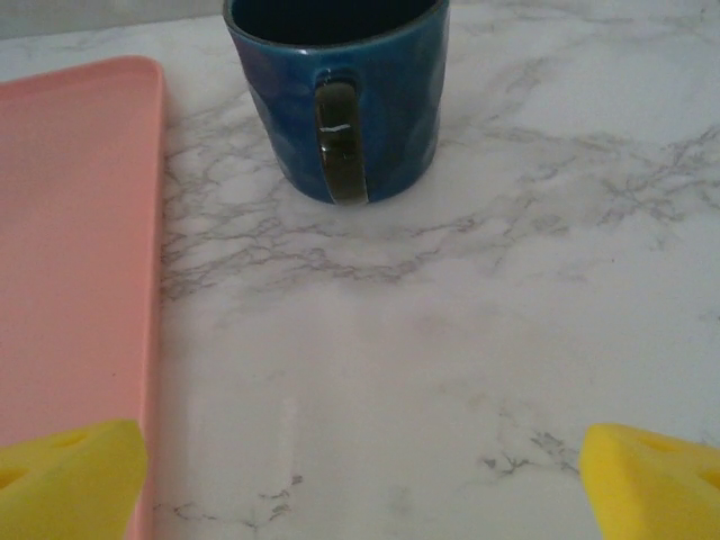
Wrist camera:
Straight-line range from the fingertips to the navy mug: 121 millimeters.
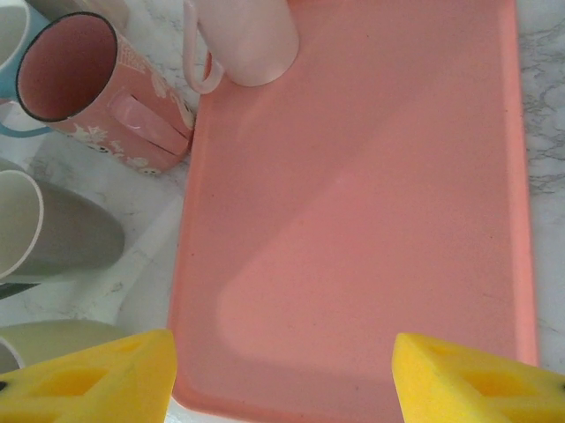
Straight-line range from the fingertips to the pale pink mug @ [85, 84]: 297 millimeters.
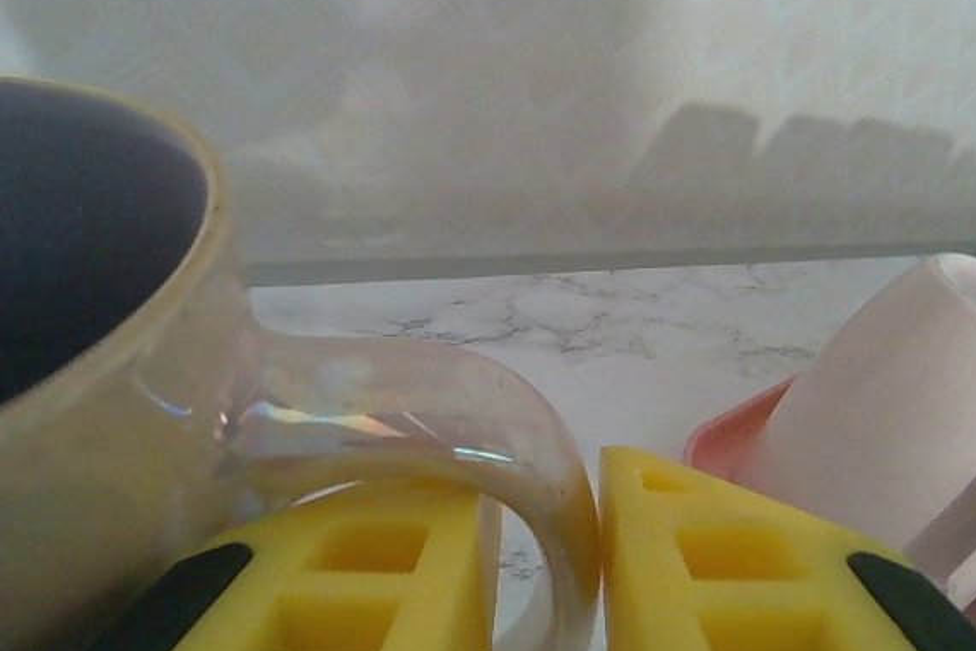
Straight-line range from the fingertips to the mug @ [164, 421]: 52 millimeters.
